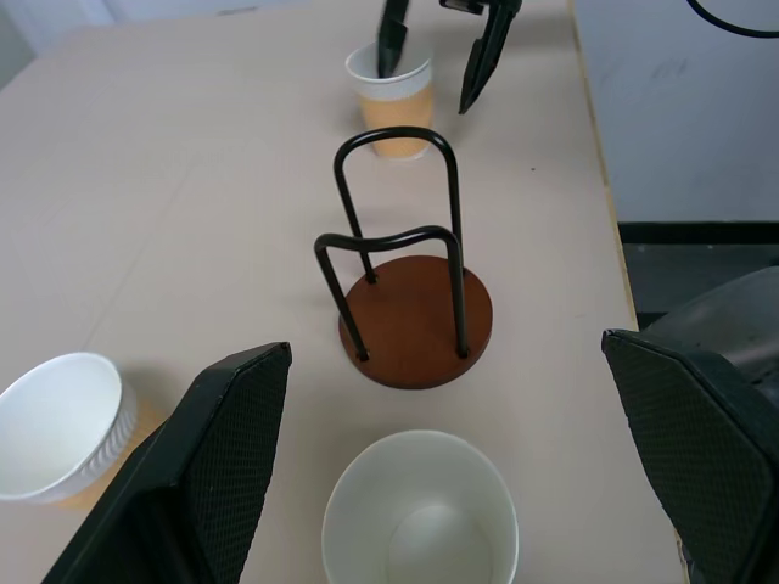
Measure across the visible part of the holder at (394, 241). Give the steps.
Real size ≈ 14.9 cm
Edges: (367, 131), (430, 388)
Size in pixels = √((430 − 367)² + (388 − 131)²) = 265 px
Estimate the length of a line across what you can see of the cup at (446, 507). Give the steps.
Real size ≈ 7.0 cm
Edges: (328, 507), (513, 507)
Size in pixels = 513 − 328 = 185 px
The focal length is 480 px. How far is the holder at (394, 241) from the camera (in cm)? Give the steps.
Depth = focal length × real size / size in pixels = 480 × 14.9 / 265 = 27.0 cm
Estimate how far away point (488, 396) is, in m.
0.280
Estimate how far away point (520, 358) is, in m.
0.291
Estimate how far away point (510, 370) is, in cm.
28.7
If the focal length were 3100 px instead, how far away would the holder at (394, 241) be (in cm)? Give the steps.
Depth = focal length × real size / size in pixels = 3100 × 14.9 / 265 = 174.3 cm
